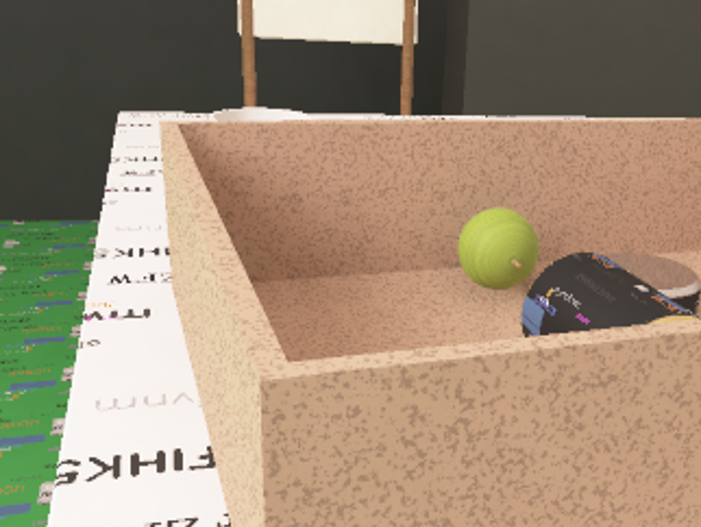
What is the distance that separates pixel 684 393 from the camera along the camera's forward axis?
312 millimetres

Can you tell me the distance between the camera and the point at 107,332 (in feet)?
1.951

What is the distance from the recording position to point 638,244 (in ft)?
2.464

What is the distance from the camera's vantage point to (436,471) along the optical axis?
294 mm

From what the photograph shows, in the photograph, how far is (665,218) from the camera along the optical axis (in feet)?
2.458

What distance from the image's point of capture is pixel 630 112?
2.396m

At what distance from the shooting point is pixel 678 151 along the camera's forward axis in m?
0.730

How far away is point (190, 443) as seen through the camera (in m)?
0.463
